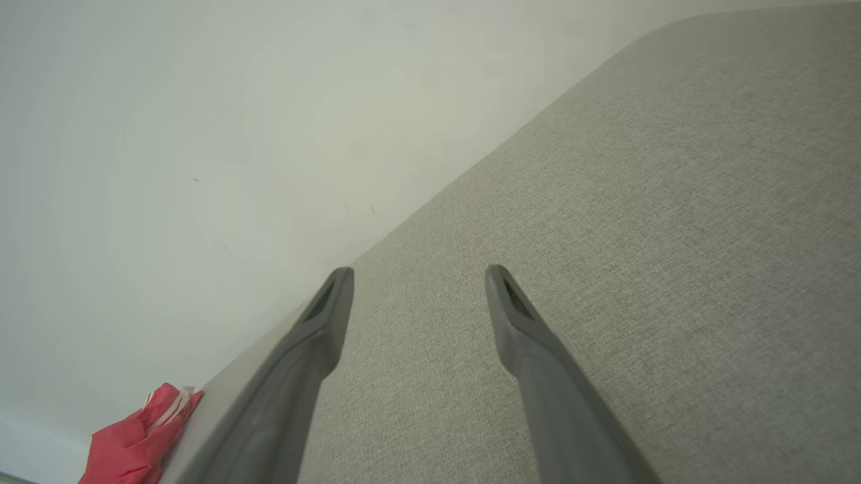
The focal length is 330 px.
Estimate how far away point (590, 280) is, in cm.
20.3
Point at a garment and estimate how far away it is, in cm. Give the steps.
Location: (138, 439)
Edges: (113, 423), (168, 452)
Size in the image = √((168 - 113)² + (452 - 423)²) = 62 px
Physical size ≈ 9.0 cm
Depth = focal length × physical size / size in the image = 330 × 9.0 / 62 = 47.9 cm
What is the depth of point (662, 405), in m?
0.146
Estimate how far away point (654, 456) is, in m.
0.137
